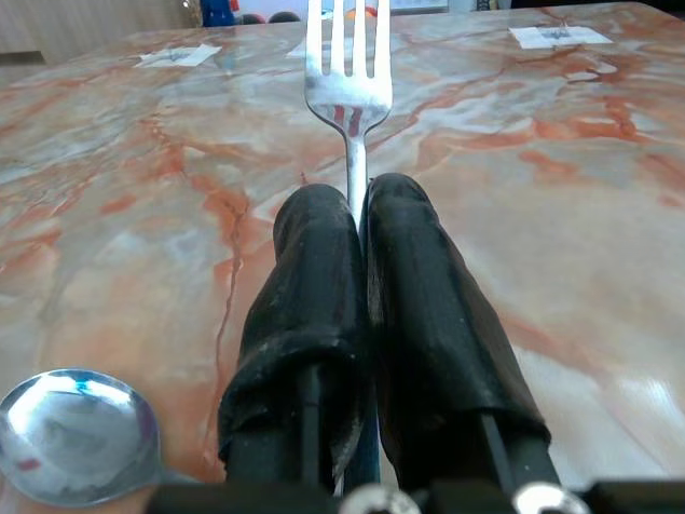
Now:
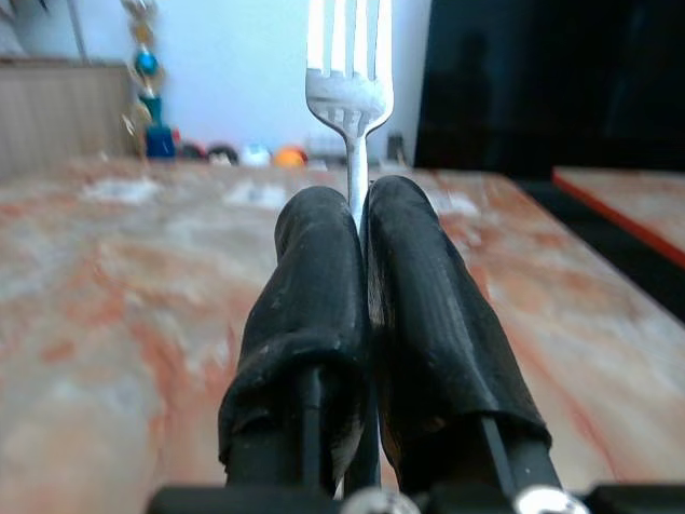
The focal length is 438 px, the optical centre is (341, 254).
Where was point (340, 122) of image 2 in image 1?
moved
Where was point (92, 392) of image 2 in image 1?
[152, 242]
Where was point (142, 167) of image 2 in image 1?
[200, 35]
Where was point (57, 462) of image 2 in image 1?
[118, 310]
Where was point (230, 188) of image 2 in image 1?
[293, 43]
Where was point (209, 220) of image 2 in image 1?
[273, 74]
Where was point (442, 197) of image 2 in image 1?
[557, 29]
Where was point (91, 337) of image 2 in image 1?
[150, 190]
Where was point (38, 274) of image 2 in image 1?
[97, 136]
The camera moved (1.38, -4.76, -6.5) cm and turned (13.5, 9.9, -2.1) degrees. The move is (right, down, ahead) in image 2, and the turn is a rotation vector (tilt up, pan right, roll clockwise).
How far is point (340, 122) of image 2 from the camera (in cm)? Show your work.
In image 1: it moved, so can't triangulate
Depth: about 11.2 cm
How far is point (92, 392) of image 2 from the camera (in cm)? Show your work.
In image 1: (152, 242)
Lens distortion: small
Without the rotation = (152, 242) rotated by (-13.5, -9.9, 2.1) degrees = (47, 341)
Shift in y = 341 - 392 = -51 px
Pixels from centre = 341 - 254 = 87 px
Depth = (focal length * move down - pixels from centre * move ahead) / shift = (438 * (-4.76) - 87 * (-6.5)) / (-51) = (-2084.88 - (-565.5)) / (-51) = -1519.38 / (-51) = 29.8 cm
